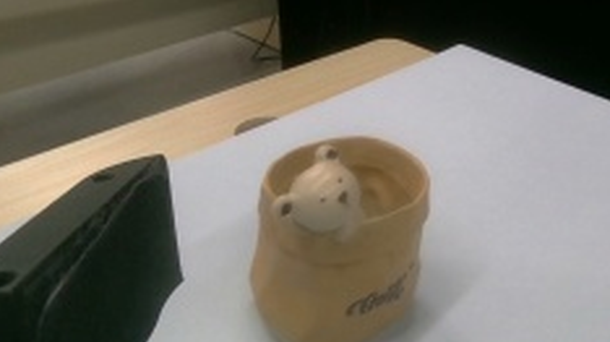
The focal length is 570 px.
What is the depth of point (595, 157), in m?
0.424
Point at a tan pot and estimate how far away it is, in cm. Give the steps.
Location: (332, 283)
Endpoints: (260, 238), (418, 256)
Apparent size = √((418 - 260)² + (256 - 238)²) = 159 px
Real size ≈ 7.1 cm
Distance = focal length × real size / apparent size = 570 × 7.1 / 159 = 25.5 cm
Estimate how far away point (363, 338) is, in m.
0.259
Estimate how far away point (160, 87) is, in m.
1.738
